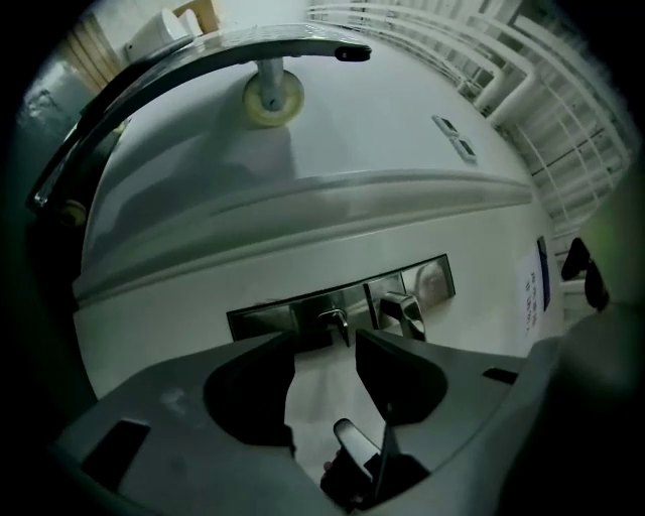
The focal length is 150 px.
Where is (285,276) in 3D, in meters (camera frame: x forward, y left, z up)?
(0.183, 0.048, -0.025)

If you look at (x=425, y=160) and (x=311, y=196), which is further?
(x=425, y=160)

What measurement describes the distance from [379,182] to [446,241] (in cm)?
15.0

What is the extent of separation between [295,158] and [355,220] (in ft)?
0.547

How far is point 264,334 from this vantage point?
6.42 inches

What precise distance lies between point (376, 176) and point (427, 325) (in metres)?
0.251

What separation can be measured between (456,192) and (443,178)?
0.127ft

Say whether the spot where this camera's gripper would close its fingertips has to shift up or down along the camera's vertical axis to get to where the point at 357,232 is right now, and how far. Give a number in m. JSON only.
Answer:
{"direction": "up", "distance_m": 0.087}

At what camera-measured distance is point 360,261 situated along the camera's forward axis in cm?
19.2

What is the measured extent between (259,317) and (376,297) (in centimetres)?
14.2

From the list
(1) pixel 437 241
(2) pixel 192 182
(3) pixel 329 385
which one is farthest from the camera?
(2) pixel 192 182

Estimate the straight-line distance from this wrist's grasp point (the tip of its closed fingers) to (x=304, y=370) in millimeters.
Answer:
116

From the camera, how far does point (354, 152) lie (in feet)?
0.859

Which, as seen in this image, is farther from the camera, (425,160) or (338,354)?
(425,160)

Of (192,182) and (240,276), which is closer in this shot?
(240,276)

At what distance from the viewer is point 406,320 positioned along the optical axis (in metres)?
0.125

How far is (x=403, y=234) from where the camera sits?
206 mm

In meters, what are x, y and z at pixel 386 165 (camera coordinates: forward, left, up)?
(0.257, -0.118, 0.175)

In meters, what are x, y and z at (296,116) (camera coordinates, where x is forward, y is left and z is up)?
(0.281, 0.067, 0.331)

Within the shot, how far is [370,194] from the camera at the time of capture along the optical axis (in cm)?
22.8

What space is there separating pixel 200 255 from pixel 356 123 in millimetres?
413

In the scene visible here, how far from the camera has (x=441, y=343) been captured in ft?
0.608

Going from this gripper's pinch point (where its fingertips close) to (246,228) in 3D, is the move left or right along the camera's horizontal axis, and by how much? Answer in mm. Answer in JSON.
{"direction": "left", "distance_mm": 120}

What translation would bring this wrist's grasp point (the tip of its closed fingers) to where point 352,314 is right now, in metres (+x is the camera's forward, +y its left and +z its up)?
(0.062, -0.024, -0.016)

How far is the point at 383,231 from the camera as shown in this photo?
0.203 m

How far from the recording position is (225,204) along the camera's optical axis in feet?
0.687

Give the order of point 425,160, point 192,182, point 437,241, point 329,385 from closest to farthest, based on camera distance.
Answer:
1. point 329,385
2. point 437,241
3. point 192,182
4. point 425,160
